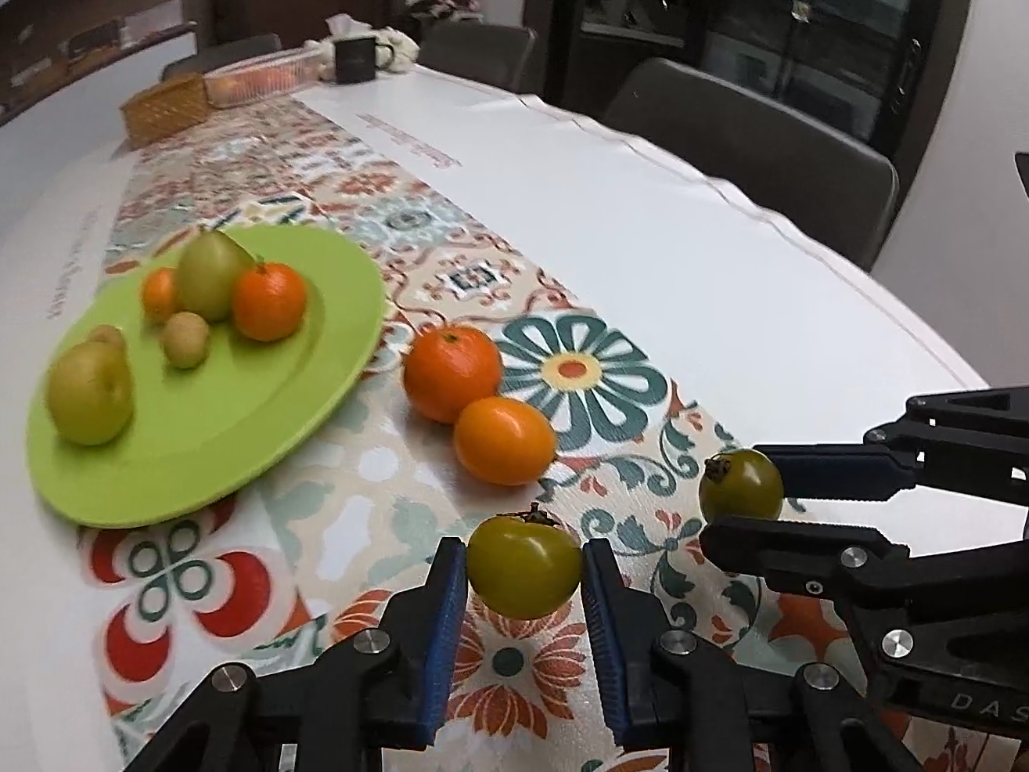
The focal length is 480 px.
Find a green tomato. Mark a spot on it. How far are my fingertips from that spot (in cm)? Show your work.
Where the fingertips would meet: pixel (522, 556), depth: about 13.1 cm
Green tomato: pixel (522, 560), depth: about 11.3 cm
Ahead = object depth - fingertip depth = 11.3 - 13.1 = -1.8 cm
Right of the fingertips: about 0.0 cm
Down from the fingertips: about -0.4 cm
Total distance = sqrt(ahead^2 + right^2 + down^2) = sqrt((-1.8)^2 + 0.0^2 + (-0.4)^2) = 1.8 cm
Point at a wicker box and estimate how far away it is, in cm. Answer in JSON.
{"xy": [174, 105], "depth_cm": 52.0}
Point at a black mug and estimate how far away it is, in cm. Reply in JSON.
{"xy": [357, 52], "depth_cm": 64.3}
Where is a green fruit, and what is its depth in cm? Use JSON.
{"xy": [739, 483], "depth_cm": 13.2}
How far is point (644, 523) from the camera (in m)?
0.18
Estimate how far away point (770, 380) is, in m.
0.24
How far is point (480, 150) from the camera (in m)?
0.42
